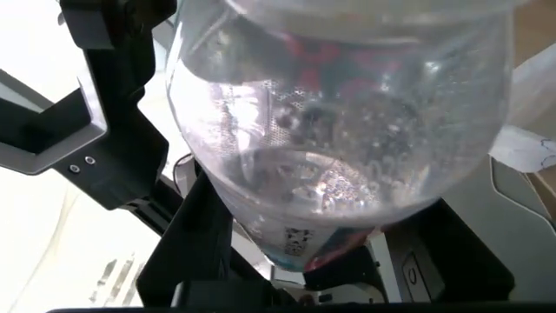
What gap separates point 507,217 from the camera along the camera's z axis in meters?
1.15

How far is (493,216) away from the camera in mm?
1190

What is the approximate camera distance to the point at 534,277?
0.98m

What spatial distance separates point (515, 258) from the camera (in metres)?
1.05

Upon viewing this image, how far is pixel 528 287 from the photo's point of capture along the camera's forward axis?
3.185 feet

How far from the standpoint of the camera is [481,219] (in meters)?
1.21

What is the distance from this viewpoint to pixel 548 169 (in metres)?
0.48

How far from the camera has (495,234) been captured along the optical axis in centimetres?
114.2

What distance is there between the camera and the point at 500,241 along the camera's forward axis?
111.2 cm
